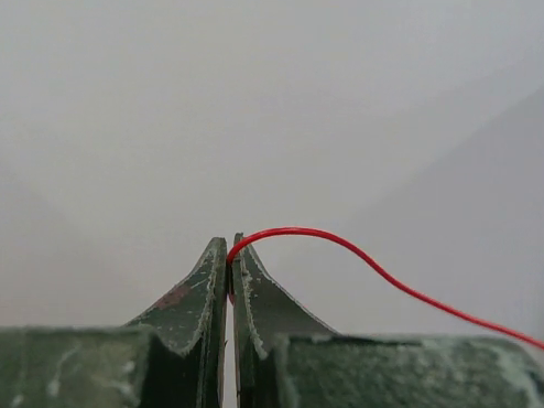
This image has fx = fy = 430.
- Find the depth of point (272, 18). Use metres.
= 0.595
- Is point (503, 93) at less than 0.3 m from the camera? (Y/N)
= N
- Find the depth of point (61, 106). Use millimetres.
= 648
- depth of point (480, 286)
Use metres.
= 0.660
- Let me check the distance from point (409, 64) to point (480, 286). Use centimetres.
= 34.0
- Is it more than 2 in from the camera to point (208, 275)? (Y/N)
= Y
